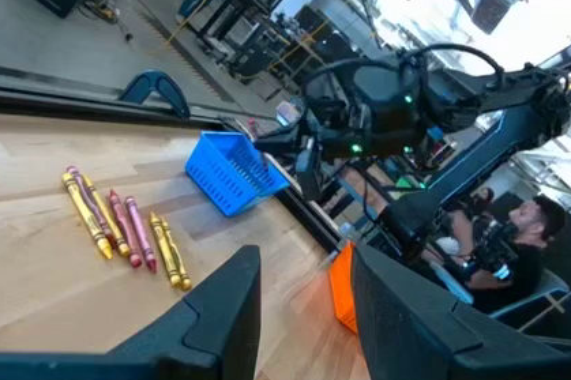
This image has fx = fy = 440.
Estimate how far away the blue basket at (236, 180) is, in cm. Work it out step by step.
Actual span ≈ 10.7 cm
Edges: (199, 140), (260, 201)
Apparent span = √((260 - 199)² + (201 - 140)²) = 86 px
Depth = focal length × actual span / apparent span = 440 × 10.7 / 86 = 54.7 cm
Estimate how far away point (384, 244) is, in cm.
75.4
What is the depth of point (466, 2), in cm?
394.8
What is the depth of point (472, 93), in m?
0.52
